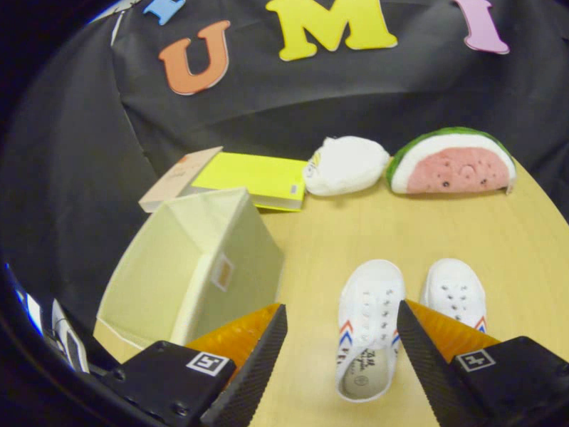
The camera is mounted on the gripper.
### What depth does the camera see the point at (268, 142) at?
That's 75.3 cm.

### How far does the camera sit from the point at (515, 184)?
Roughly 34.0 cm.

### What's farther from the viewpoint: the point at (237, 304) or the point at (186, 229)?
The point at (186, 229), I'd say.

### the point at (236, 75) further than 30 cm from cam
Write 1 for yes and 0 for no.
1

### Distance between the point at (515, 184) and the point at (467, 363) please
About 59.2 cm.

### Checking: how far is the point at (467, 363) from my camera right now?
The camera is 4.7 cm from the point at (467, 363).

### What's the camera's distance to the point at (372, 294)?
Depth: 26.0 cm.

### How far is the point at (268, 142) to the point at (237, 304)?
Looks like 63.2 cm.

